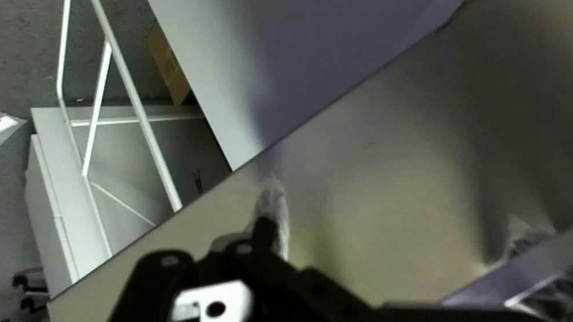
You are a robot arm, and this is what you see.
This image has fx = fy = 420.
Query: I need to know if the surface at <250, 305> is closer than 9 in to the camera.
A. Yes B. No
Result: A
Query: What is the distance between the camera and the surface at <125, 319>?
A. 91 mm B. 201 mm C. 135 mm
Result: A
